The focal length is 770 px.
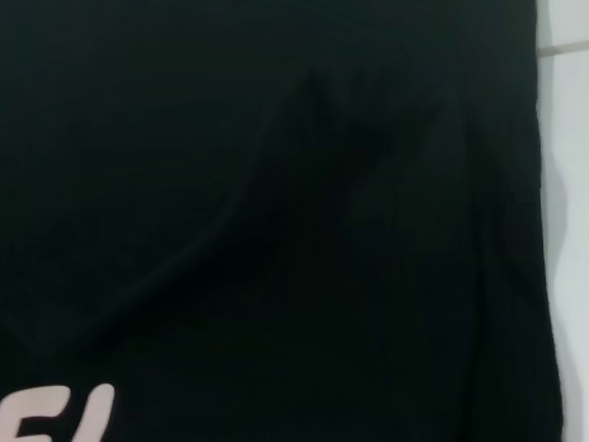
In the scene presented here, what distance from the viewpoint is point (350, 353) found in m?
0.281

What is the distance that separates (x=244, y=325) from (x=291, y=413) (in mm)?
44

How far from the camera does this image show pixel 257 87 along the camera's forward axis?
386 millimetres

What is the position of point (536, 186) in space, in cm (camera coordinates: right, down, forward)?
(9.0, -1.3, 28.7)

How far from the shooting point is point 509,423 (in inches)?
9.69

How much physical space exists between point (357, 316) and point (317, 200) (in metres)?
0.057

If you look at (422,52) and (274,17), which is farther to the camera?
(274,17)

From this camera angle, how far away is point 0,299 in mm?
369

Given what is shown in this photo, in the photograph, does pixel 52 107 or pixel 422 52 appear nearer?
pixel 422 52

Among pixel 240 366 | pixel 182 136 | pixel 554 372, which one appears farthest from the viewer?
pixel 182 136

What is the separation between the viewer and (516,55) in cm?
32.7

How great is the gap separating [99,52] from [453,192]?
0.860ft

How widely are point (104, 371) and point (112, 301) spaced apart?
0.100 ft

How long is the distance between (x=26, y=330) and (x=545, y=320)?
0.225 metres

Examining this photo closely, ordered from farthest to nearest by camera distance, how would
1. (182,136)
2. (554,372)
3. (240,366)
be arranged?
(182,136) → (240,366) → (554,372)

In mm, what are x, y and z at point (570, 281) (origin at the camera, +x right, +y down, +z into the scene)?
(94, 21, 264)

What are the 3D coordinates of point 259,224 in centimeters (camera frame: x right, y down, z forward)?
(-1.5, 0.1, 32.4)

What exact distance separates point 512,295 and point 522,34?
0.127 metres

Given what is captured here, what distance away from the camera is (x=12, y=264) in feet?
1.243

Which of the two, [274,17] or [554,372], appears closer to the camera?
[554,372]

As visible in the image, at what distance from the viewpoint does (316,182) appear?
12.76 inches

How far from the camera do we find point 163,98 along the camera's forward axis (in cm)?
41.3

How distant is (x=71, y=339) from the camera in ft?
1.095
